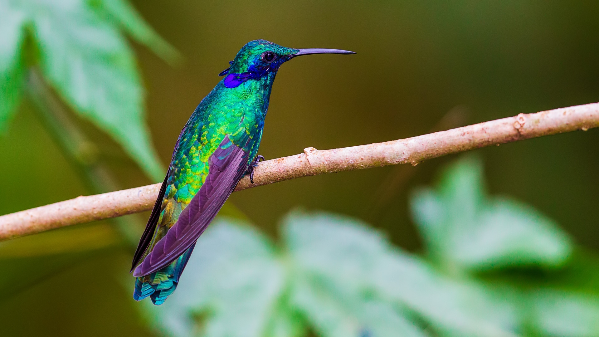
> Estimate how far from the lens the blurred leaf at 484,225 is.
The blurred leaf at 484,225 lies at roughly 38.1cm from the camera.
> As seen in the photo, which lies farther from the camera: the point at 21,187 or the hummingbird?
Between the point at 21,187 and the hummingbird, the one lying at greater depth is the point at 21,187.
> How distant is the blurred leaf at 484,225 from the hummingbird at 209,165?
The hummingbird at 209,165 and the blurred leaf at 484,225 sit about 20.6cm from each other.
> What's the depth to the point at 478,246?
The depth of the point at 478,246 is 37.2cm.
